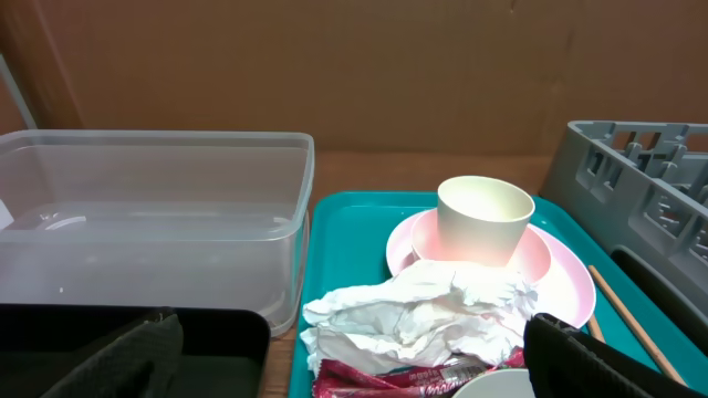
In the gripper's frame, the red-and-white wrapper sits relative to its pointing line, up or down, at 137 millimeters down.
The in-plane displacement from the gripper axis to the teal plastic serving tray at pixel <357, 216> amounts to 3 millimeters right and 138 millimeters down.
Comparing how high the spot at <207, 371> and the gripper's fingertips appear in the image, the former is lower.
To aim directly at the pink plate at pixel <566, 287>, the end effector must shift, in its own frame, down.
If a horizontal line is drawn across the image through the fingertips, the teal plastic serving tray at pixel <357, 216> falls above it.
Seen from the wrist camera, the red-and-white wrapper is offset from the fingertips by 7 millimeters left.
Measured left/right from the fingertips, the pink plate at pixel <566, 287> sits 191 millimeters right.
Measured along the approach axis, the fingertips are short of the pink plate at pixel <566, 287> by 183 millimeters.
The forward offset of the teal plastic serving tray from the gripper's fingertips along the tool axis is 315 millimeters.
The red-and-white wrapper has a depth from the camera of 233 millimeters.
